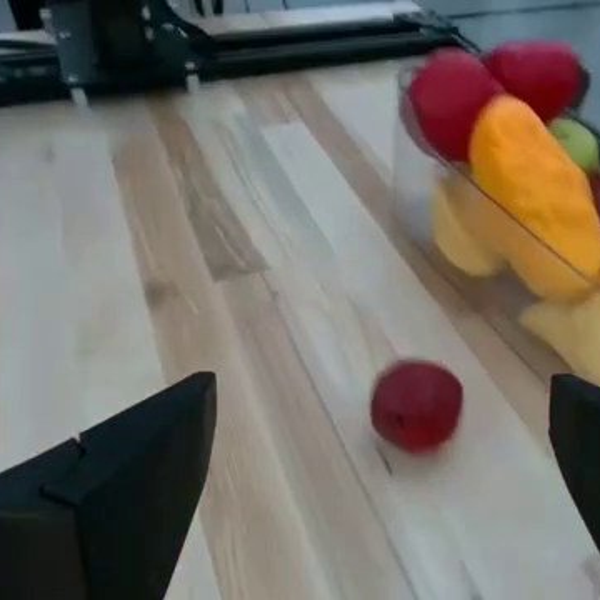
In the left-right direction, the small dark-red fruit is displaced from the claw by 0.03 m right.
The remaining forward travel before the fingers are even with the small dark-red fruit is 0.13 m.
In the gripper's frame, the small dark-red fruit sits relative to its pointing line, up or down, at 0.08 m down.
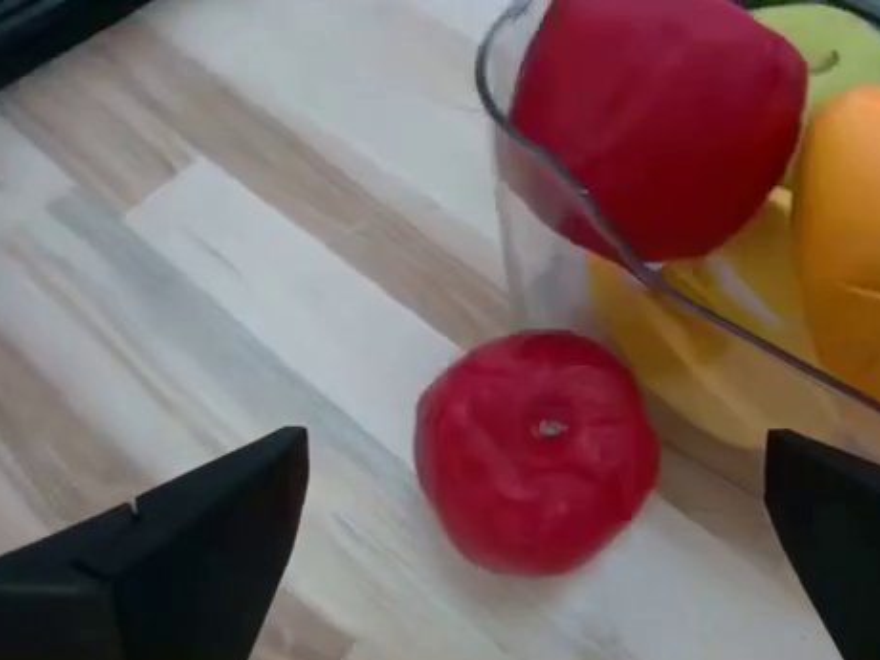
The remaining forward travel before the fingers are even with the round red fruit is 0.04 m.
